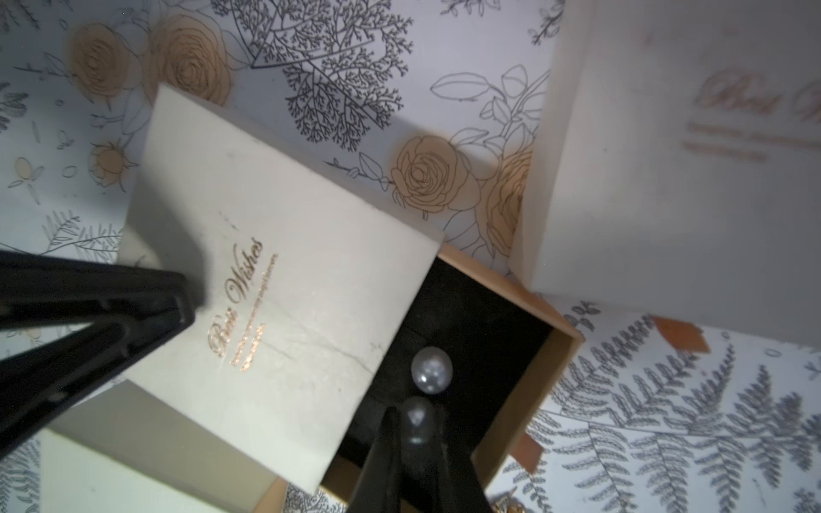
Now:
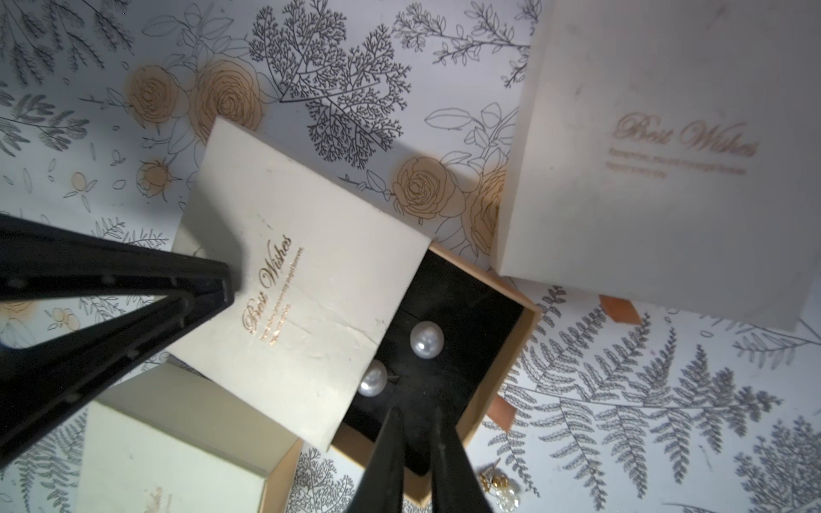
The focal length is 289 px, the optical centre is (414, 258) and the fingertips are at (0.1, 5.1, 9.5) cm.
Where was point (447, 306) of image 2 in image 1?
[459, 323]
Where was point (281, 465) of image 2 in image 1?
[264, 500]
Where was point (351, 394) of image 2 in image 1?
[342, 430]
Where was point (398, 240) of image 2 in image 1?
[398, 246]
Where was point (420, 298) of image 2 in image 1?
[426, 312]
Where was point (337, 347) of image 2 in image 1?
[324, 375]
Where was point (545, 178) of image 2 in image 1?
[596, 164]
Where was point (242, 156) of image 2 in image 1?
[196, 137]
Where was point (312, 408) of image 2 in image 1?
[295, 444]
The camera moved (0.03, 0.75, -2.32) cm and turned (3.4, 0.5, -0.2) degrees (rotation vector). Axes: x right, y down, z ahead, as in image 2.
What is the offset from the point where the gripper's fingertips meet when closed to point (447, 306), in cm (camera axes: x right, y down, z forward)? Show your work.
In image 1: (459, 323)
Lens distortion: small
With the camera's turn undone = (459, 323) rotated by (-3.4, -0.5, 0.2) degrees = (457, 341)
Disparity in y = 341 − 306 = 35 px
Pixels from centre = 341 − 258 = 83 px
Depth = (focal length × move down − pixels from centre × move ahead) / disparity = (289 × 0.75 − 83 × (-2.32)) / 35 = (216.75 − (-192.56)) / 35 = 409.31 / 35 = 11.7 cm
Right of the camera = (x − centre x) × depth / focal length = (447 − 414) × 11.7 / 289 = 1.3 cm
Down from the camera = (y − centre y) × depth / focal length = (306 − 258) × 11.7 / 289 = 1.9 cm
Offset = (right, down, depth) − fingertips = (1.3, 1.9, 11.7) − (0.1, 5.1, 9.5) = (1.2, -3.2, 2.2) cm
If I closed now, would that point be between the fingertips? no
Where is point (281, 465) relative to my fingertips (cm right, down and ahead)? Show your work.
In image 1: (264, 500)
Lens distortion: small
With the camera's turn undone = (264, 500) rotated by (-3.4, -0.5, 0.2) degrees = (252, 531)
Disparity in y = 531 − 465 = 66 px
Pixels from centre = 531 − 258 = 273 px
Depth = (focal length × move down − pixels from centre × move ahead) / disparity = (289 × 0.75 − 273 × (-2.32)) / 66 = (216.75 − (-633.36)) / 66 = 850.11 / 66 = 12.9 cm
Right of the camera ≈ -6.0 cm
Down from the camera ≈ 8.6 cm
Offset = (right, down, depth) − fingertips = (-6.0, 8.6, 12.9) − (0.1, 5.1, 9.5) = (-6.1, 3.5, 3.4) cm
If I closed now, would that point be between the fingertips? no
